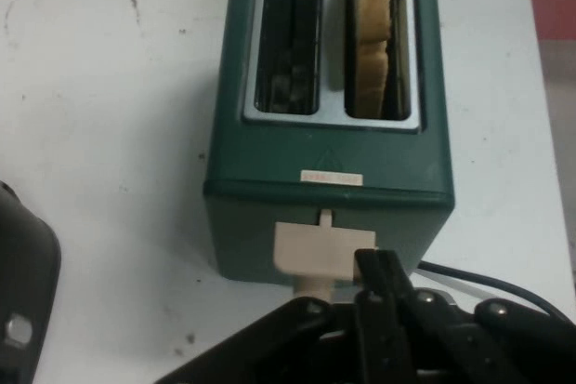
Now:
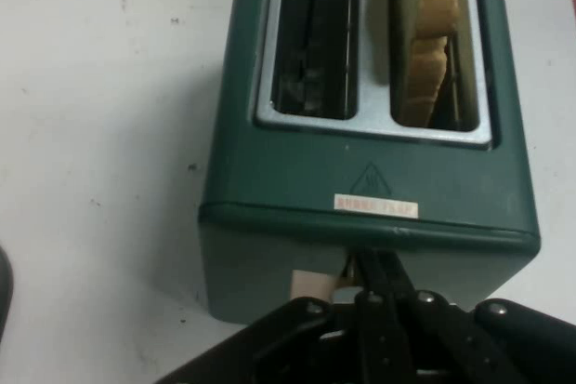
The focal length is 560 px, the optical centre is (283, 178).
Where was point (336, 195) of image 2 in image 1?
[302, 171]
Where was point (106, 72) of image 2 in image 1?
[126, 79]
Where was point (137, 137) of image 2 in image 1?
[155, 132]
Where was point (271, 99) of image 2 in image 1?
[255, 100]
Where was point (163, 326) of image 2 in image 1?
[182, 286]
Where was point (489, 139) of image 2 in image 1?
[418, 125]
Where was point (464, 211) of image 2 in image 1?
[397, 179]
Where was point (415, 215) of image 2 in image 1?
[360, 183]
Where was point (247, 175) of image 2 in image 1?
[237, 159]
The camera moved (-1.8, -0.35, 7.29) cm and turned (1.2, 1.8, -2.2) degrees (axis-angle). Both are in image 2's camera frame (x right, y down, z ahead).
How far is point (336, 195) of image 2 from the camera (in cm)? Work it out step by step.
Same point in image 1: (302, 171)
Lens distortion: small
Corrected for the turn = (302, 171) rotated by (-1.2, -1.8, 2.2) degrees = (284, 183)
Parallax in x = 284 - 336 = -52 px
Pixels from centre = 284 - 283 = 1 px
Depth = (focal length · move right - pixels from centre · move ahead) / parallax = (560 · (-1.8) - 1 · 7.29) / (-52) = (-1008 - 7.29) / (-52) = -1015.29 / (-52) = 19.5 cm
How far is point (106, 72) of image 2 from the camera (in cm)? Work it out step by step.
Same point in image 1: (126, 79)
Lens distortion: small
Corrected for the turn = (126, 79) rotated by (-1.2, -1.8, 2.2) degrees = (111, 84)
Parallax in y = 84 - 72 = 12 px
Pixels from centre = 84 - 178 = -94 px
Depth = (focal length · move down - pixels from centre · move ahead) / parallax = (560 · (-0.35) - (-94) · 7.29) / 12 = (-196 - (-685.26)) / 12 = 489.26 / 12 = 40.8 cm
